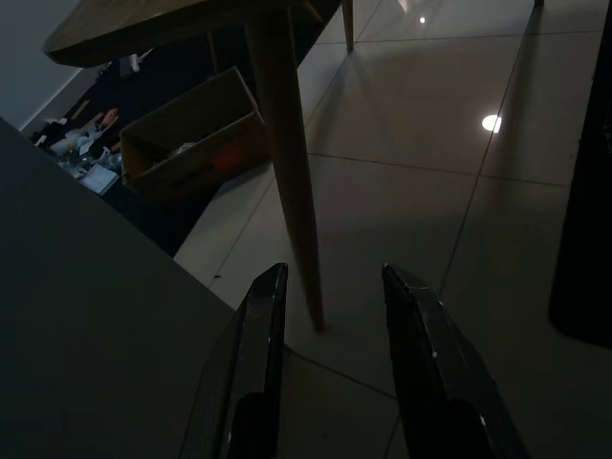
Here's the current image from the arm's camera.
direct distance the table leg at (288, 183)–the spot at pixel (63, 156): 139.9 cm
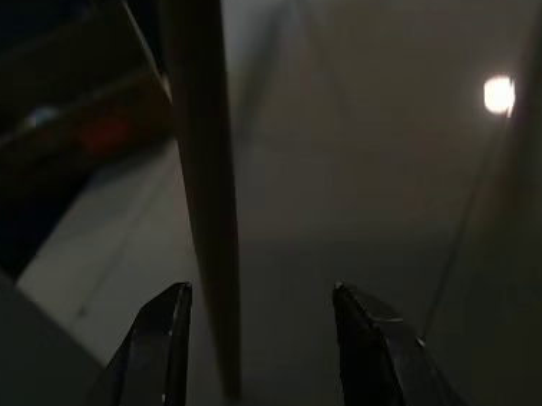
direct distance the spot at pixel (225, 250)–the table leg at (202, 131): 15.7 cm
